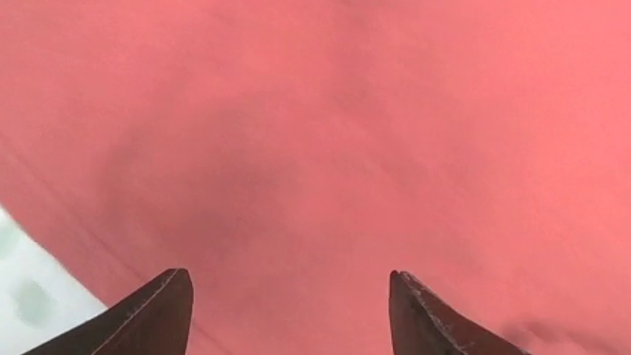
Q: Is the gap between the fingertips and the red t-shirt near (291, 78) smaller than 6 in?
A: Yes
